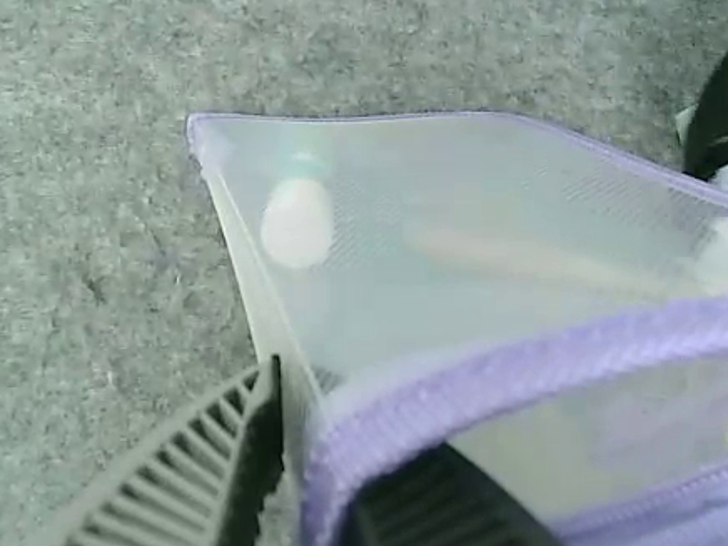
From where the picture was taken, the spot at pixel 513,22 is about 0.32 metres away.
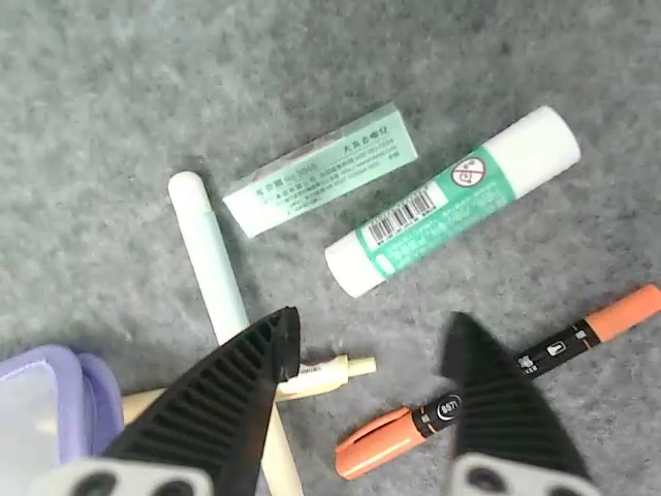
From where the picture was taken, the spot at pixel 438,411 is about 0.18 metres away.
